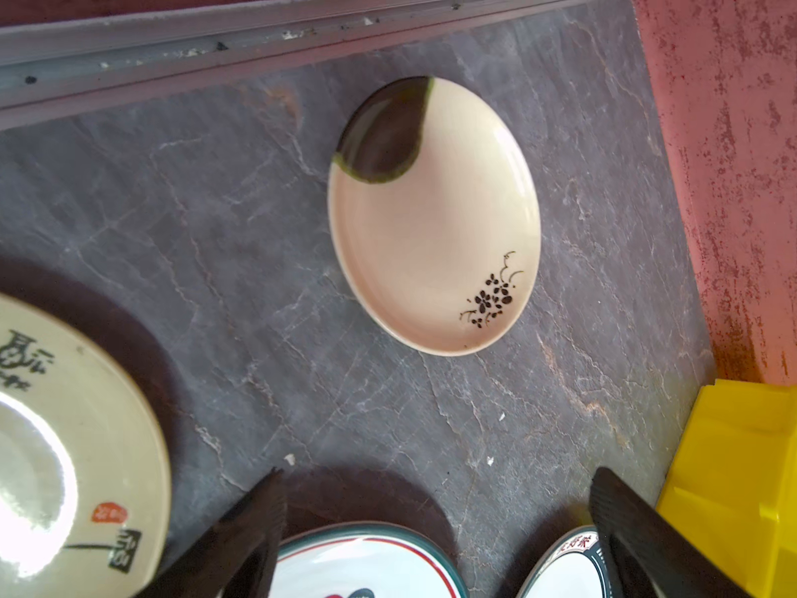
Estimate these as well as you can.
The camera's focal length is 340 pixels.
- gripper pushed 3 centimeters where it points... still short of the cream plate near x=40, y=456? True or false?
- False
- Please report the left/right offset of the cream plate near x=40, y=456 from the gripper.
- Roughly 13.8 centimeters left.
